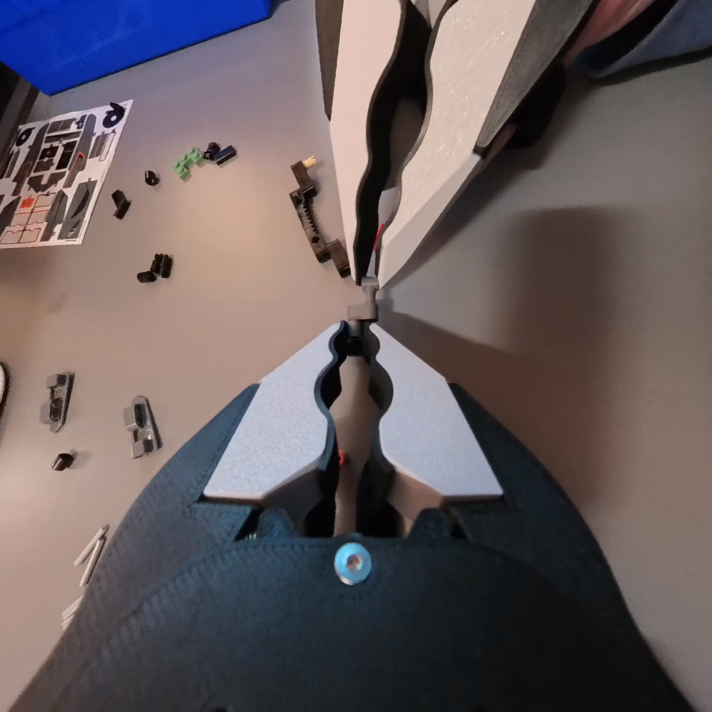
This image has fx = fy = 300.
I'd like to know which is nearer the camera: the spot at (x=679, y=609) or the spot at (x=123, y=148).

The spot at (x=679, y=609)

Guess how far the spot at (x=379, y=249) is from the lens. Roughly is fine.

13cm

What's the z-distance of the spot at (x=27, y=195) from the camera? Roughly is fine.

28cm

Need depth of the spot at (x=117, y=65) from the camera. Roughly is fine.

29cm

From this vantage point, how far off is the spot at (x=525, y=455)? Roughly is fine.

7cm

